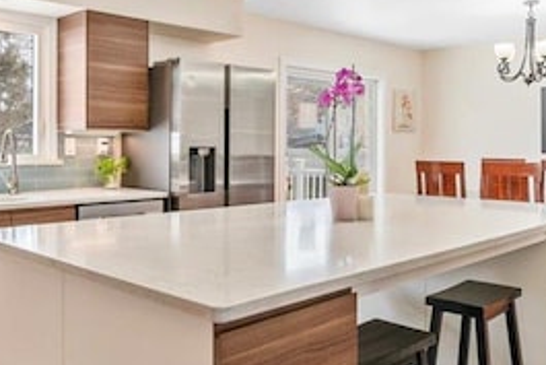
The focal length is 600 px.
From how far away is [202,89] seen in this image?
406cm

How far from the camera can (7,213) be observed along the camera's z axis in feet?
9.96

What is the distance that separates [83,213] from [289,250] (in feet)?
6.58

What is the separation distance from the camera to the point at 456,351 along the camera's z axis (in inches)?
115

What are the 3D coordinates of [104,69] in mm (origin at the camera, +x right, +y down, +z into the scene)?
(-1100, -737, 3762)

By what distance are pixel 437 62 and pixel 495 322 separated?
4.95 metres

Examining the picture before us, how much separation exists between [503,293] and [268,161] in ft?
8.15

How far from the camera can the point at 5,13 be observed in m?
3.64

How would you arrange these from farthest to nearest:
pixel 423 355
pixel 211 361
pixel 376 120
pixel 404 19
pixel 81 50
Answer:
pixel 376 120, pixel 404 19, pixel 81 50, pixel 423 355, pixel 211 361

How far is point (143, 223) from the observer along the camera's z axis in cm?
223

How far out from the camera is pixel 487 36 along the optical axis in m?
6.26

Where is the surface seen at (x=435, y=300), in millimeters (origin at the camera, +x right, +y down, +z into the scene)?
(611, 440, 2368)

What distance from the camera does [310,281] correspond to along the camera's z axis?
1.37m

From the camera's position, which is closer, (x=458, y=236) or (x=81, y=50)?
(x=458, y=236)

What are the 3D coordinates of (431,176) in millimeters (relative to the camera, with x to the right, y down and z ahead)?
(1266, -64, 4960)

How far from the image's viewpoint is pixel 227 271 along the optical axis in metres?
1.46

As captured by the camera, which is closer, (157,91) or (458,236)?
(458,236)

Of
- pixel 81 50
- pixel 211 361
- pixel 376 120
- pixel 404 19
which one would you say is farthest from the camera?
pixel 376 120

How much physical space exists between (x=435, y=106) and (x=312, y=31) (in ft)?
7.11

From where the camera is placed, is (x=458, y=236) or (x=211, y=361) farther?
(x=458, y=236)

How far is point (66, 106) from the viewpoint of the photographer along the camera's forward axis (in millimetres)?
3840

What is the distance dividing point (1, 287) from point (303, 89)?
454 cm

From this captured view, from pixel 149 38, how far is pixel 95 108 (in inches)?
29.6
